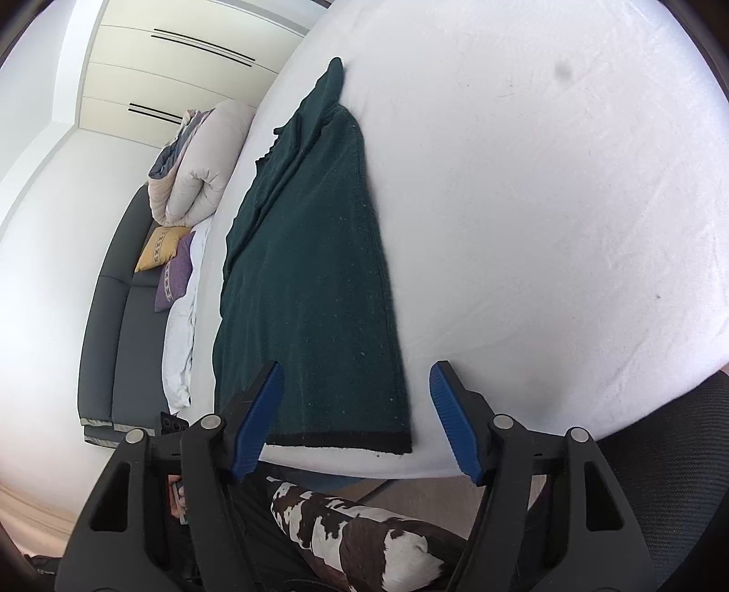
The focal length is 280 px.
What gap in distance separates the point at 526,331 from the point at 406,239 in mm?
85

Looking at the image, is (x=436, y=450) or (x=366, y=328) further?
(x=366, y=328)

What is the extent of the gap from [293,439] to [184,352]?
117.4 cm

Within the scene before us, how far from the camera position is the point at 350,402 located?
0.160m

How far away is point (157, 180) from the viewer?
3.752ft

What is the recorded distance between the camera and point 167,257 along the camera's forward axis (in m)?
1.471

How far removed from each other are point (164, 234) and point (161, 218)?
4.94 inches

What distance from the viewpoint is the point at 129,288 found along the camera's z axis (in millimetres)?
1512

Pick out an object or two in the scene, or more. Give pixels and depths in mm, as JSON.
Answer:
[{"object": "bed", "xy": [546, 227], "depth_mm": 92}]

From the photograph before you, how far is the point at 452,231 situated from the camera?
0.131m

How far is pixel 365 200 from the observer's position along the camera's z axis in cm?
19.0

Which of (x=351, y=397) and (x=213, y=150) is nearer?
(x=351, y=397)

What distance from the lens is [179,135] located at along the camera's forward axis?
1.222 m

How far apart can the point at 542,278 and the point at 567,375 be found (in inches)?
1.50

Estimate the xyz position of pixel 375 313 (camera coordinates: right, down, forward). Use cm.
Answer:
(1.1, 0.8, 16.0)

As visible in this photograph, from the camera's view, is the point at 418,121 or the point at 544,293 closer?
the point at 544,293

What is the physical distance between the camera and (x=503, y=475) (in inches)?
2.14

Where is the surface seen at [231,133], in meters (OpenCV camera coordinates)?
(-0.722, -0.962, 1.320)
